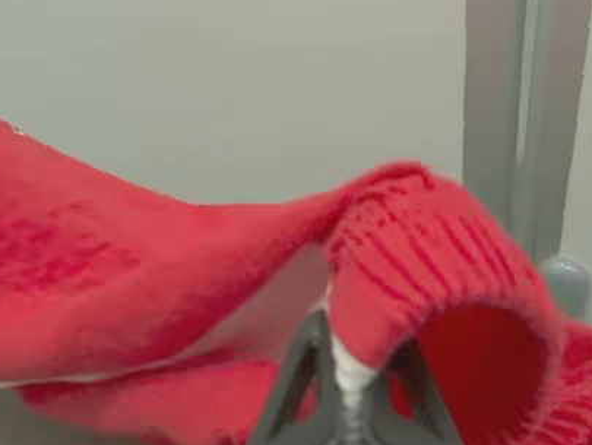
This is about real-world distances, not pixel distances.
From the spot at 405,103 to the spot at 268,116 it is 4.5 in.
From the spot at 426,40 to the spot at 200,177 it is 9.4 in.
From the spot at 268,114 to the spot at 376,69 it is 3.9 in.
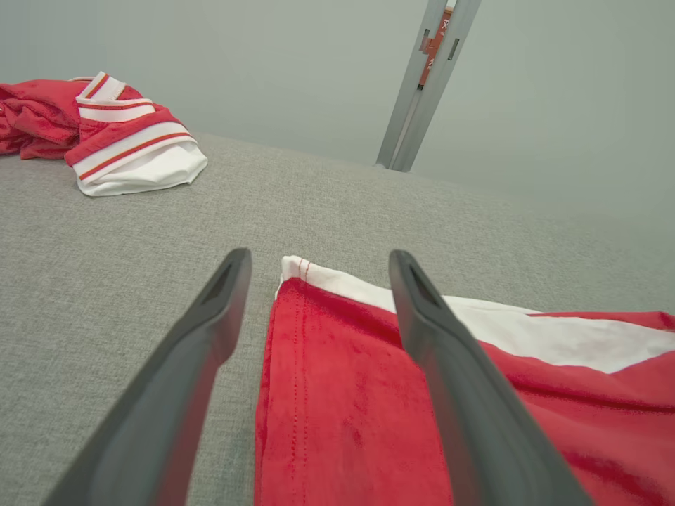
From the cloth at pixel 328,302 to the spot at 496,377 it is 5.7 in.
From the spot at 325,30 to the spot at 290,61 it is 3.2 in.
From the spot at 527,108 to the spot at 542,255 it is 18.8 in.
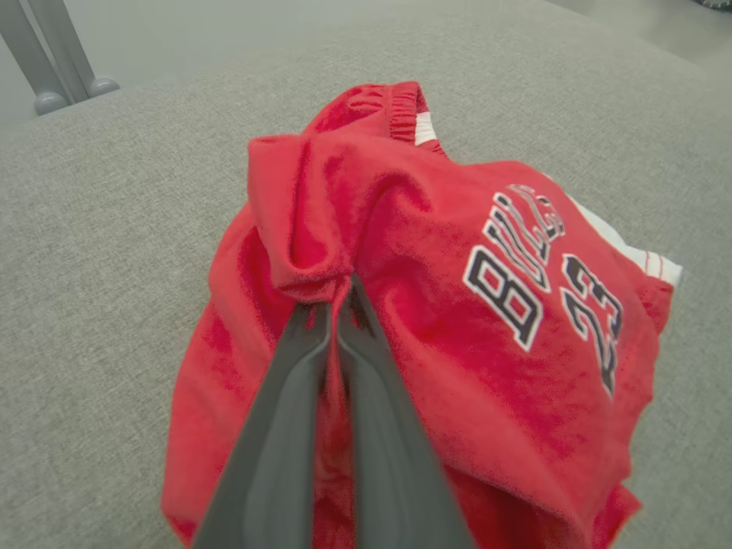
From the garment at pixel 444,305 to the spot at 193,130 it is 8.0 in.
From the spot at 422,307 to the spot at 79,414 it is 4.9 in.
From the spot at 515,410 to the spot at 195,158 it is 7.7 in.
